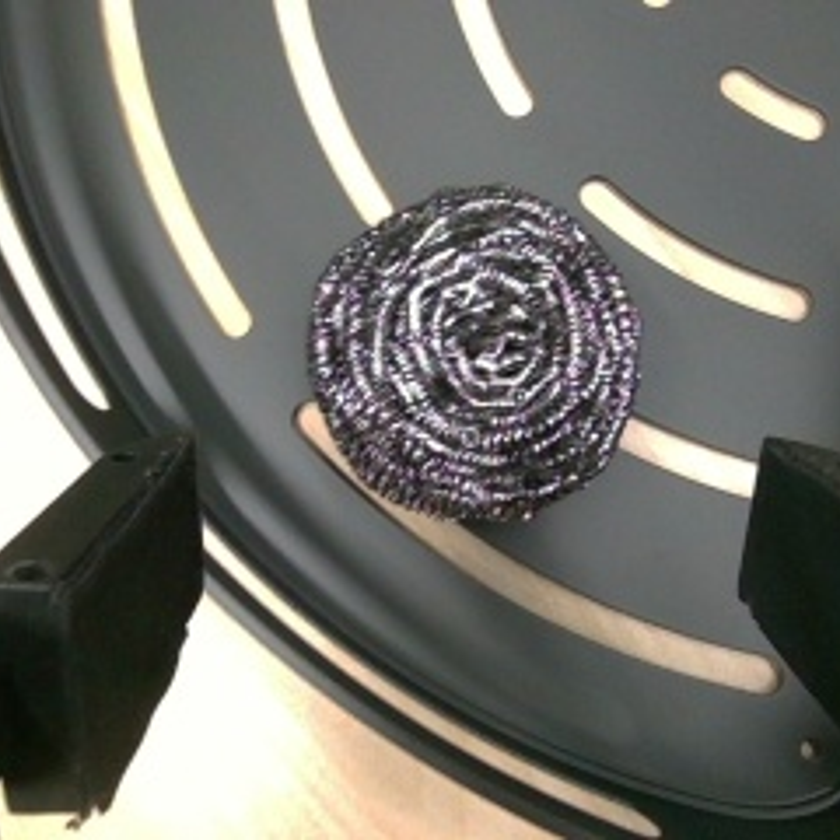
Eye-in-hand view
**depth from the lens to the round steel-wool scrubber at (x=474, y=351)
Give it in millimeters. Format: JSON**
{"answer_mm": 131}

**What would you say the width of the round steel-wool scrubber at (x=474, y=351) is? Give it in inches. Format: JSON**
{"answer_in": 2.3}

